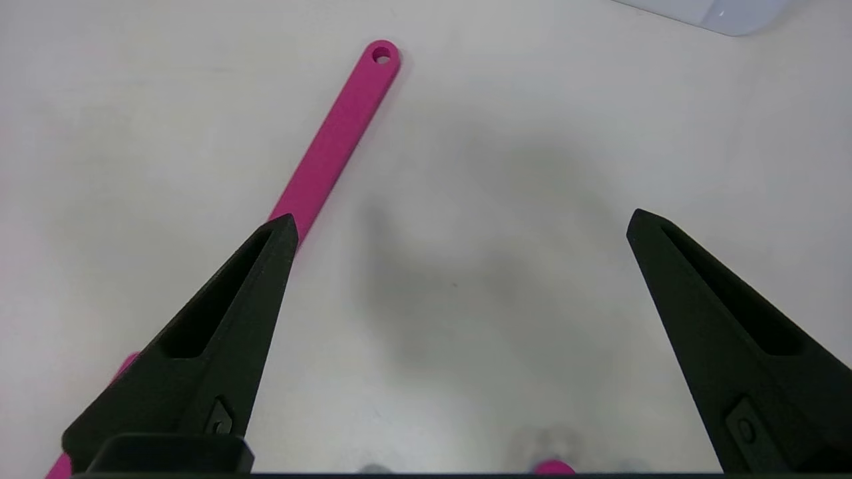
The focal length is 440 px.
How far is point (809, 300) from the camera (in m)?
0.192
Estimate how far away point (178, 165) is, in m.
0.213
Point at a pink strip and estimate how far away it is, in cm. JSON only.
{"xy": [377, 67], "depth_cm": 20.8}
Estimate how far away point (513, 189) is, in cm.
20.5
